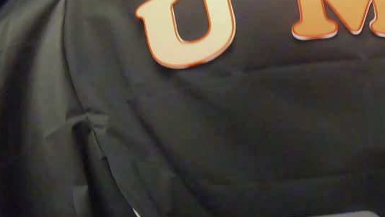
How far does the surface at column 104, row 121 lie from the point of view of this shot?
I'd say 80.1 centimeters.
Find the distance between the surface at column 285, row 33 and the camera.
Roughly 56.7 centimeters from the viewpoint.
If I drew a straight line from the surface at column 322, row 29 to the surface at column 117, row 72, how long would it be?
Straight line: 67.2 centimeters.
